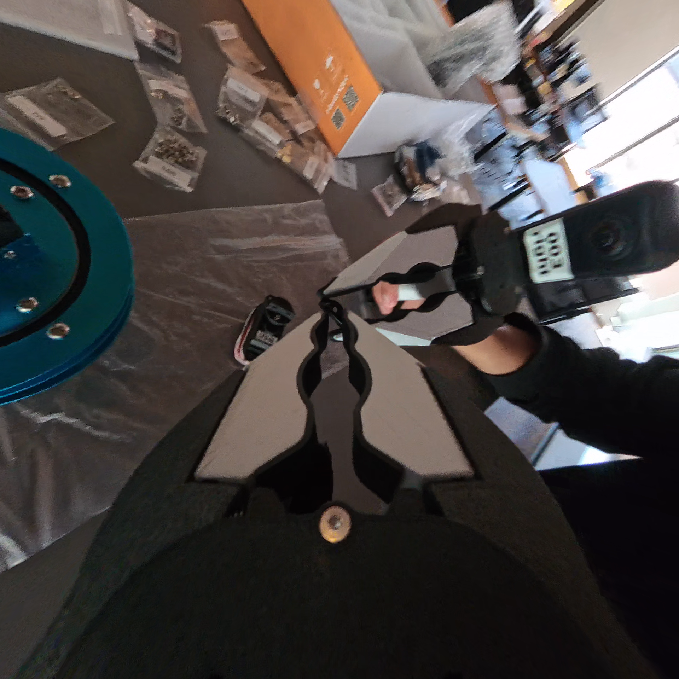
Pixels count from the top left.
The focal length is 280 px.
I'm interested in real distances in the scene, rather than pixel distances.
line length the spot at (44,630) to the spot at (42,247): 0.19 meters.
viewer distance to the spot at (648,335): 3.94 meters.
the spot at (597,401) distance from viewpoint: 0.32 meters.
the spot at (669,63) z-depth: 3.62 meters.
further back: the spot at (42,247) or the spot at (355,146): The spot at (355,146).
